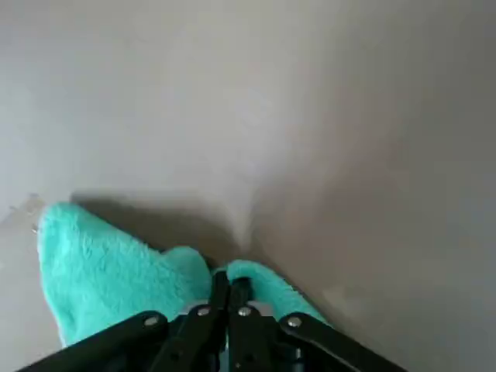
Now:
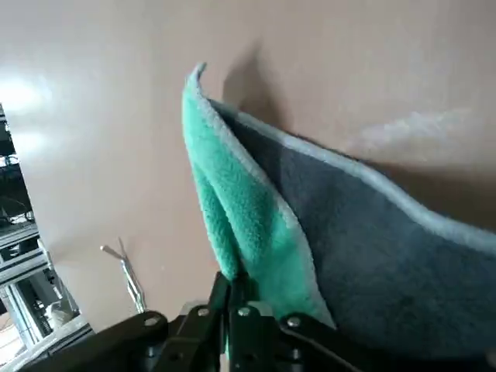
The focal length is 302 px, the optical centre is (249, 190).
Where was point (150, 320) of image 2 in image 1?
on the gripper
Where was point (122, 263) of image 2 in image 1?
out of view
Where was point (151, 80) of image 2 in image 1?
out of view
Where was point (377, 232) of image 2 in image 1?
out of view
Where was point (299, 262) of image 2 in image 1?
out of view
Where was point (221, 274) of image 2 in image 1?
on the gripper
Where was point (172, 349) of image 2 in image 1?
on the gripper
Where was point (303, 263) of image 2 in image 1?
out of view
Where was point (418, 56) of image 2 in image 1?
out of view
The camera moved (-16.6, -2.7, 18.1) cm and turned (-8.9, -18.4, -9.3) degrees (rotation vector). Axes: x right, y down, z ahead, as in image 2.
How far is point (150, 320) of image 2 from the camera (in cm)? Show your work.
Match in image 1: it moves with the camera, so can't triangulate
Depth by eye ≈ 10.3 cm
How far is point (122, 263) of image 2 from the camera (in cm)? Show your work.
Match in image 1: out of view, so can't triangulate
Depth by eye ≈ 34.8 cm
